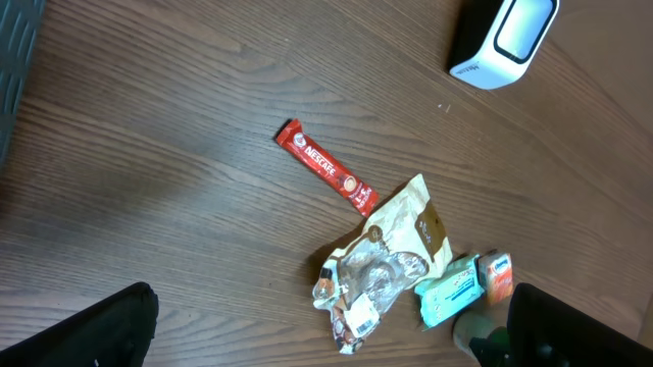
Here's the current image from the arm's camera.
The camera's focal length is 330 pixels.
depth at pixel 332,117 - 0.396m
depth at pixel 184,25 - 0.316m
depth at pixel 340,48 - 0.389m
